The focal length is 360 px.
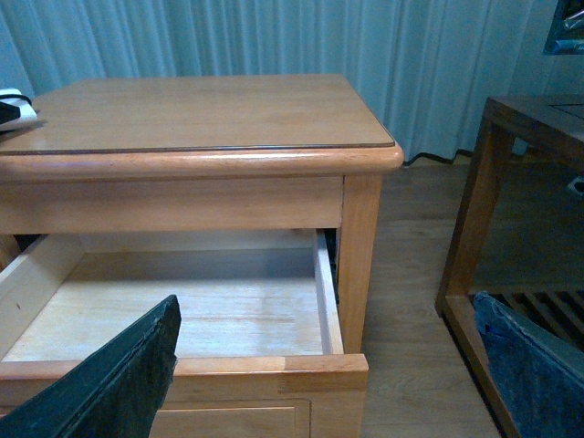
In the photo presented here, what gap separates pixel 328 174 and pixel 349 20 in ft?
3.656

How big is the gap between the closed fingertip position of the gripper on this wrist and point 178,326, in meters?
0.040

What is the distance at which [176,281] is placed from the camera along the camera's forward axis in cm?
46.9

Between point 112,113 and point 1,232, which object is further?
point 112,113

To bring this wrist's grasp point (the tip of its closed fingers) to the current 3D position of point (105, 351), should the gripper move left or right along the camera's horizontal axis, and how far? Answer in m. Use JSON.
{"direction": "left", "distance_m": 0.047}

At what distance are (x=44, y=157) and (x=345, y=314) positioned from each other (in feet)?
1.161

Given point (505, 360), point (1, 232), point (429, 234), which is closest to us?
point (505, 360)

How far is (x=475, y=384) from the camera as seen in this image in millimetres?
675

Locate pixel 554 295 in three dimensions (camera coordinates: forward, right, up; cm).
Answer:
(80.6, 58.8, -16.1)

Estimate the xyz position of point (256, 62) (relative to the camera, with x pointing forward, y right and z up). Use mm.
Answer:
(1272, -124, 566)

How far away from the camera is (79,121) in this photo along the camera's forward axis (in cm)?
40.8

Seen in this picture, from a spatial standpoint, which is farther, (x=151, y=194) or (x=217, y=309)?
(x=217, y=309)

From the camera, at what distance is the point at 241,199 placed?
0.354m

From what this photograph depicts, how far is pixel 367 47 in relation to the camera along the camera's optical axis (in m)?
1.281

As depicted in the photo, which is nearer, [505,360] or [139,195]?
[505,360]

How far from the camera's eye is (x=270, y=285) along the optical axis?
460 mm

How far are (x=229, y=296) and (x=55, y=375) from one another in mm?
223

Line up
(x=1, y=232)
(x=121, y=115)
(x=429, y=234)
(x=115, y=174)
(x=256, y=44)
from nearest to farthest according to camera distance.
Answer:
(x=115, y=174) → (x=1, y=232) → (x=121, y=115) → (x=429, y=234) → (x=256, y=44)

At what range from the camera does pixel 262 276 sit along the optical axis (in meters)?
0.474

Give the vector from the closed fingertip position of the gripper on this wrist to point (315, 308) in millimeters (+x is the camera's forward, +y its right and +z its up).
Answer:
(323, 19, -77)

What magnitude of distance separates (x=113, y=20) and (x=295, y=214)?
45.95 inches

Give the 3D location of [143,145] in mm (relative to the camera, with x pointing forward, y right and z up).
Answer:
(333, -137, 72)

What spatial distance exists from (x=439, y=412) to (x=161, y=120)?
64.2 centimetres

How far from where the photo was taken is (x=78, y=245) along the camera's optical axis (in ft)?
1.644

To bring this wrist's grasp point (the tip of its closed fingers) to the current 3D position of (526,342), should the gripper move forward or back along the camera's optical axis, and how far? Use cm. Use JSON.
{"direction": "back", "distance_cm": 2.1}

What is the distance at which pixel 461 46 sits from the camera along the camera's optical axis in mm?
1308

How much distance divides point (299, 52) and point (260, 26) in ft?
0.512
